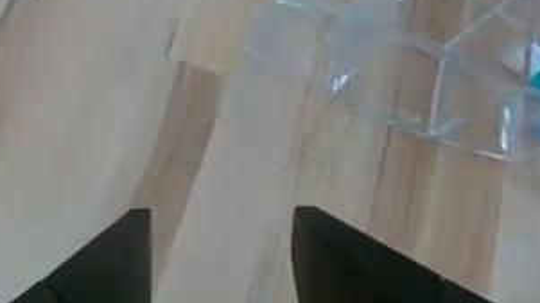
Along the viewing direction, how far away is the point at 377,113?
35.9 cm

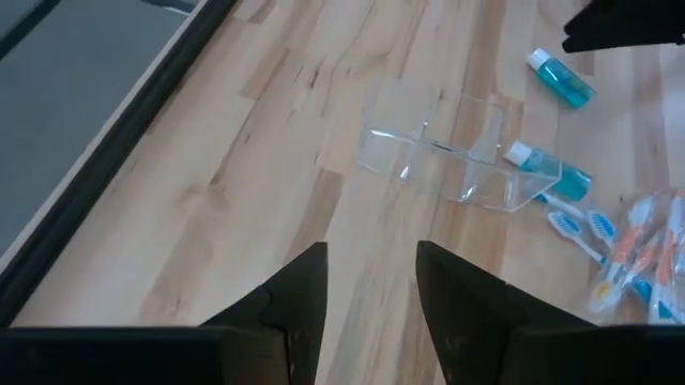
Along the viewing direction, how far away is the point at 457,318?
7.7 cm

